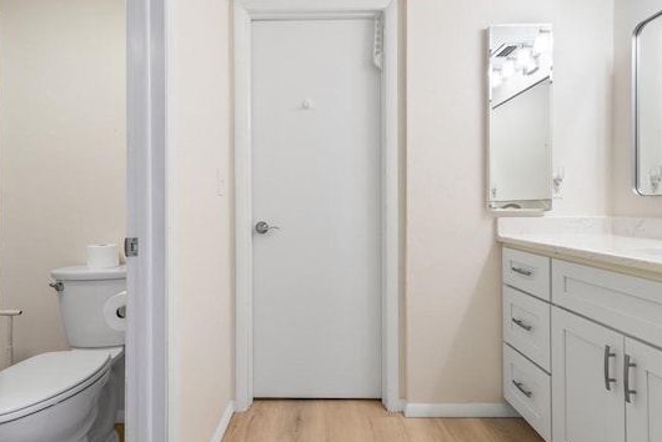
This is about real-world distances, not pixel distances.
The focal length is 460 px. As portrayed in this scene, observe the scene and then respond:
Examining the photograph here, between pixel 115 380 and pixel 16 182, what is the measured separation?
106 cm

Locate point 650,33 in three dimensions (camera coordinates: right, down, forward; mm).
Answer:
(1365, -807, 2004)

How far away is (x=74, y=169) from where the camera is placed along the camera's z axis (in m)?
2.17

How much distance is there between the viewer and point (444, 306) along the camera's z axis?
226 centimetres

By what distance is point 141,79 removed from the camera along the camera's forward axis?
1307mm

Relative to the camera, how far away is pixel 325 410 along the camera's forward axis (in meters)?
2.30

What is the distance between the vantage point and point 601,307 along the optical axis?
4.76ft

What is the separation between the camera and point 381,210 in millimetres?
2401

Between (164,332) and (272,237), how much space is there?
110cm

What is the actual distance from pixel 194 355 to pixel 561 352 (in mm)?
1308

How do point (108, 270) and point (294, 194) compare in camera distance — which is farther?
point (294, 194)

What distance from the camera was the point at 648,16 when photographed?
2.00 meters

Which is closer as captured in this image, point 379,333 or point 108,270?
point 108,270

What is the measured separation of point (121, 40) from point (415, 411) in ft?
7.48

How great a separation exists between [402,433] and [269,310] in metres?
0.87

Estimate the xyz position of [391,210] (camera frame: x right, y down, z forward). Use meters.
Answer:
(0.30, -0.05, 2.28)

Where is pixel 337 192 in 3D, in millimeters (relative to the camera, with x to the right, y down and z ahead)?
(34, -148, 2397)

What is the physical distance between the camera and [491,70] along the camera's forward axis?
2212 millimetres

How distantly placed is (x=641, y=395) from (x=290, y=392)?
1610 mm

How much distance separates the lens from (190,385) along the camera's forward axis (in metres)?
1.55
